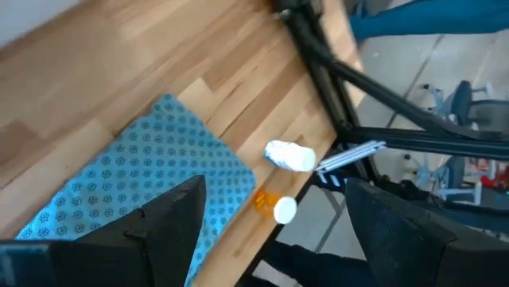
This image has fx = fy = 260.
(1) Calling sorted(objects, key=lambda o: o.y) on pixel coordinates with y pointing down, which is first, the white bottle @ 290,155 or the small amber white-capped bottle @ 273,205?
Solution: the white bottle
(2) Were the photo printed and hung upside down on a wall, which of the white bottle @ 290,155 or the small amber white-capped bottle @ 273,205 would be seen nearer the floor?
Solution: the white bottle
